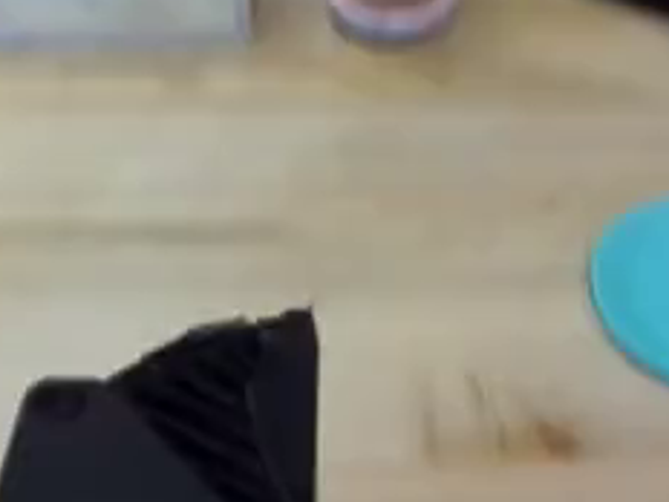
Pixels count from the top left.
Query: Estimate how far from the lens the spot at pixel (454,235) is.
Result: 547 millimetres.
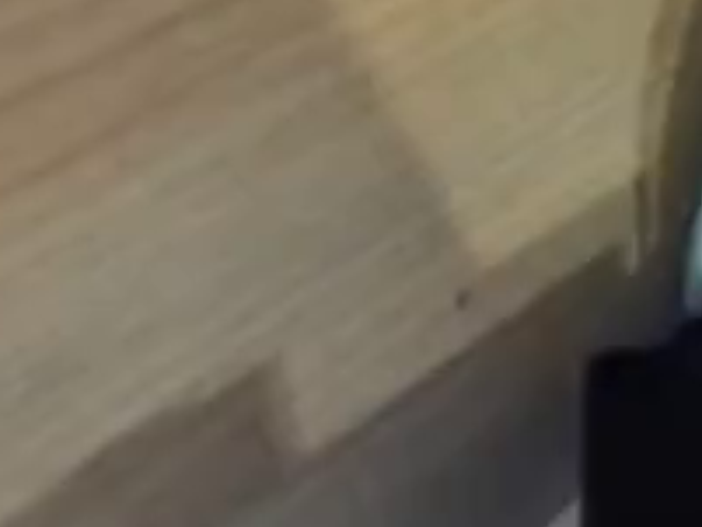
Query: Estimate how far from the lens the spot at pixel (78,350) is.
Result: 113 millimetres.
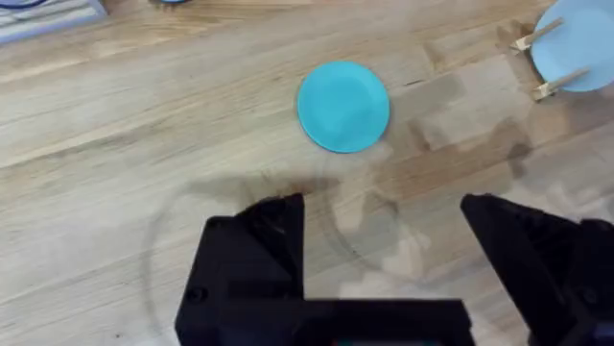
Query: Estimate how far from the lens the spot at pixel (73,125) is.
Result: 393 millimetres.
